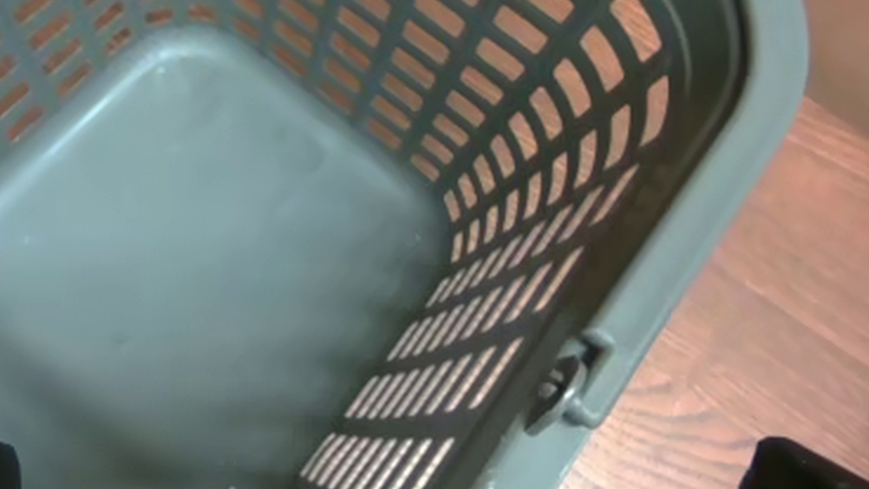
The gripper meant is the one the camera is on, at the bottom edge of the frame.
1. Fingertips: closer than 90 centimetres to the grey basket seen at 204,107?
yes
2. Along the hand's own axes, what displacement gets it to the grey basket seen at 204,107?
left: 10.1 centimetres, then down: 8.2 centimetres, then forward: 37.0 centimetres
